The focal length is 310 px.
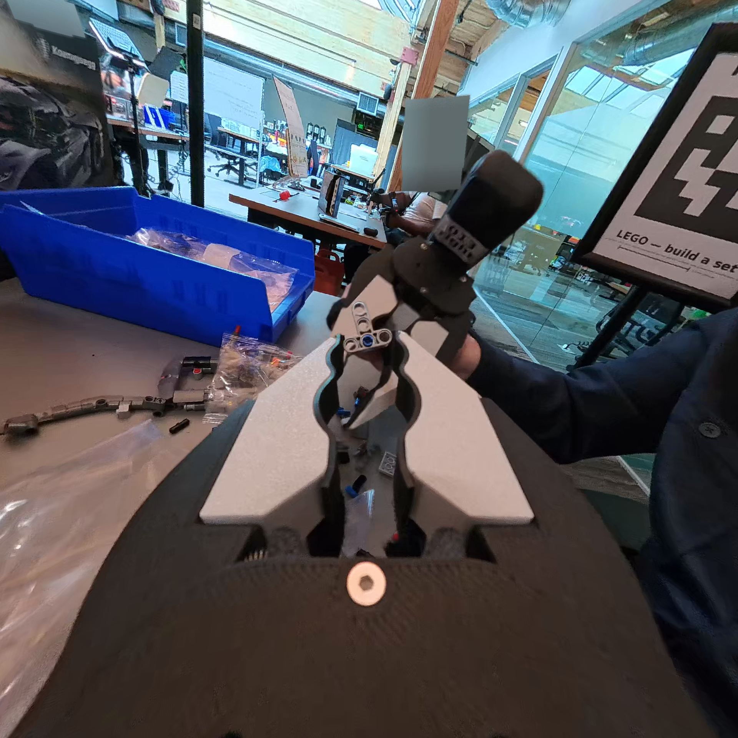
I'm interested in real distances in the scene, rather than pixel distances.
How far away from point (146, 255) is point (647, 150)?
70.5cm

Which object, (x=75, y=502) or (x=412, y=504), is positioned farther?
(x=75, y=502)

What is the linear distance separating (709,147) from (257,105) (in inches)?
213.84

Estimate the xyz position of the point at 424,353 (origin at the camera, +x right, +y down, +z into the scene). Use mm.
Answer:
(21, -6, 115)

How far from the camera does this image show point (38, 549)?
173 millimetres

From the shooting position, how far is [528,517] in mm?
63

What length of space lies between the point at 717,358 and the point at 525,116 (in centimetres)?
542.5

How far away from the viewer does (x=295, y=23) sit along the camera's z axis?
483.8 centimetres

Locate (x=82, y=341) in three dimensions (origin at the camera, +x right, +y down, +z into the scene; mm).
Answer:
(-291, -28, 315)

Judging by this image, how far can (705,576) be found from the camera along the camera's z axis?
232 mm

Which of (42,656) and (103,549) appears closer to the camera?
(42,656)

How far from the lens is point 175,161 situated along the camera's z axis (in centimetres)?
356.8

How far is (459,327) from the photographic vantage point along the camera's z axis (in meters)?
0.236

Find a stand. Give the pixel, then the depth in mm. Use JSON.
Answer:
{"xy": [659, 179], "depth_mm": 475}

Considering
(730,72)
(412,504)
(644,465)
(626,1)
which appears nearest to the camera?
(412,504)

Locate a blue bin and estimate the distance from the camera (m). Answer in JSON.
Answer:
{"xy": [160, 279], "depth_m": 0.320}

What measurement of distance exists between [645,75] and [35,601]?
5.037 meters

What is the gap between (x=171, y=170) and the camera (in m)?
3.374

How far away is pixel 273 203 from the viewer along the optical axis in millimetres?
1516
